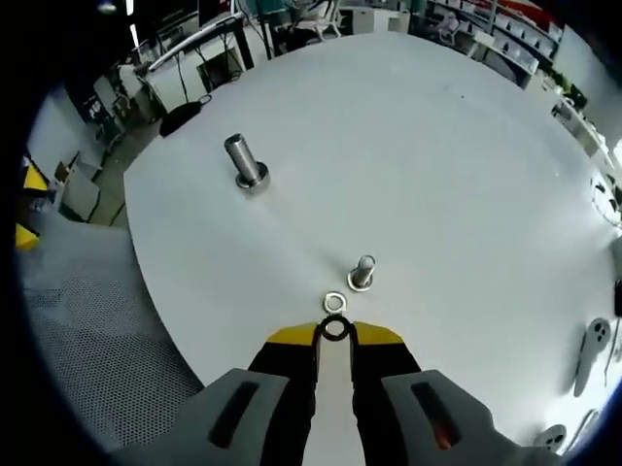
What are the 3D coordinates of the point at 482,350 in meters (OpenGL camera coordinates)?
(0.146, -0.110, -0.126)

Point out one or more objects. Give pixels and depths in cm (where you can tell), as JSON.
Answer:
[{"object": "round white table", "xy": [466, 146], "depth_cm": 22.2}, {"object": "thin dark metal ring washer", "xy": [334, 329]}, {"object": "larger grey metal bolt", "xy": [248, 162], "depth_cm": 17.8}, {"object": "short upright threaded steel stud", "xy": [362, 271]}]

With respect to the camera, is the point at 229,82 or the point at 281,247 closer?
the point at 281,247

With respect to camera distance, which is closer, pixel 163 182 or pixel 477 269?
pixel 477 269

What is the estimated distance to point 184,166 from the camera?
24.8 cm

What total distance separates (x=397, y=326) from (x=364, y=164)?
0.166 meters

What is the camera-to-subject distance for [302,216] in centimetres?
19.4

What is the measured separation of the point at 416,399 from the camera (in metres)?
0.043

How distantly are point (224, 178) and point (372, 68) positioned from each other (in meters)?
0.385

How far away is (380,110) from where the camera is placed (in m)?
0.258

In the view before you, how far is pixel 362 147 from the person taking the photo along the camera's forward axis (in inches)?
8.90

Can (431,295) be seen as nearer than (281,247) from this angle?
Yes

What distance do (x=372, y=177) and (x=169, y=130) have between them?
42.5cm

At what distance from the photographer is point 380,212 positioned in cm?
18.9

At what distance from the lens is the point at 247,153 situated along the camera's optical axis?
170mm

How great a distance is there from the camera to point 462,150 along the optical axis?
0.717 feet

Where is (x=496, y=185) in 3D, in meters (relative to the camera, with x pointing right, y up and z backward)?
(0.220, 0.061, -0.194)

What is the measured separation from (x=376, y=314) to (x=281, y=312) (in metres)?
0.078
